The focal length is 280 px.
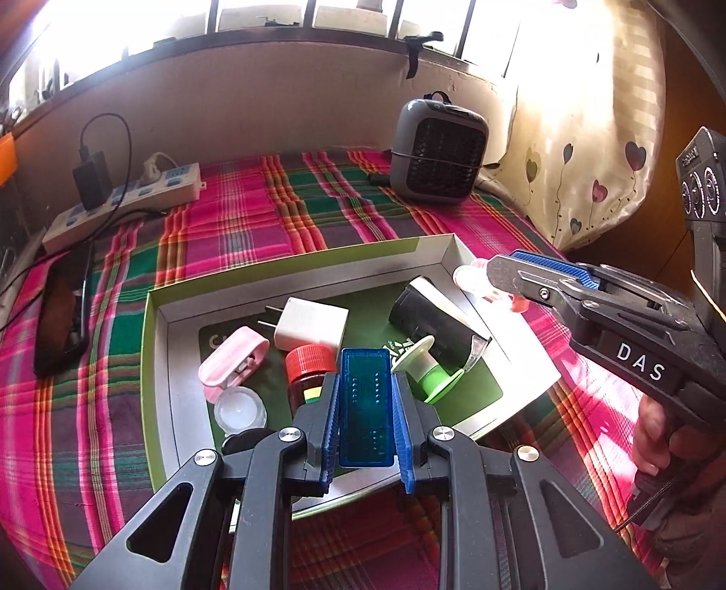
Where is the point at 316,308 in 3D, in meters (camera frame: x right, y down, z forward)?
(-0.028, 0.000, 0.170)

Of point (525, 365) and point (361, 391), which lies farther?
point (525, 365)

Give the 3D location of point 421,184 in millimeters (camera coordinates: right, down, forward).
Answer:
(71, -148, 308)

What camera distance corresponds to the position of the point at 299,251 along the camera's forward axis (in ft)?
0.776

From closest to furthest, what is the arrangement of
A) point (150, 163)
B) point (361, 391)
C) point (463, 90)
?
1. point (361, 391)
2. point (150, 163)
3. point (463, 90)

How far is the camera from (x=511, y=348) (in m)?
0.190

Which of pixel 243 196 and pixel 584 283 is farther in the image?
pixel 243 196

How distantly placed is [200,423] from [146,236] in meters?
0.212

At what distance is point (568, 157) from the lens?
0.371 metres

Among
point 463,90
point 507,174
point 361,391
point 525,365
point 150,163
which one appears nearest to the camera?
point 361,391

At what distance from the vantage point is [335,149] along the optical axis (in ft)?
1.352

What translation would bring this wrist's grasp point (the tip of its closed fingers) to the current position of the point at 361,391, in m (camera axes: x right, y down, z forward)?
(0.000, 0.001, -0.016)

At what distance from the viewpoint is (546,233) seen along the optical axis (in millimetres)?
465

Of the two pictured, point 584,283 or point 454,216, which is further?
point 454,216

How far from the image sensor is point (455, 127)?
0.846 ft

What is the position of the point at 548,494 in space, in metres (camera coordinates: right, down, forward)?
(0.049, 0.049, 0.049)

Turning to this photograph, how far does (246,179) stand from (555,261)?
1.156 feet

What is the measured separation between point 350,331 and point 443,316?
6.3 centimetres

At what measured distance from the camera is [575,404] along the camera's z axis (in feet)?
0.572

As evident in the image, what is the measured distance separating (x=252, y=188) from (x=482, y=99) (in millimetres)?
472

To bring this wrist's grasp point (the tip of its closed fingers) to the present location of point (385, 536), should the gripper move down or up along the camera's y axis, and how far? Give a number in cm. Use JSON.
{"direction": "down", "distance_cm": 8.5}

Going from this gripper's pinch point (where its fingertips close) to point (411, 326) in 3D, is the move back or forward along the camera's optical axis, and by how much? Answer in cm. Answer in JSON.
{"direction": "forward", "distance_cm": 4.8}

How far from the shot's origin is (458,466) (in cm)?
6.4

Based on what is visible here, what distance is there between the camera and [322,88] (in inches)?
12.76

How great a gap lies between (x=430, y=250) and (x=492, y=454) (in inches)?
7.23

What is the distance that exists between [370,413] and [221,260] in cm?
18.3

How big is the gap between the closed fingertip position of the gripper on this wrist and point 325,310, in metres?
0.057
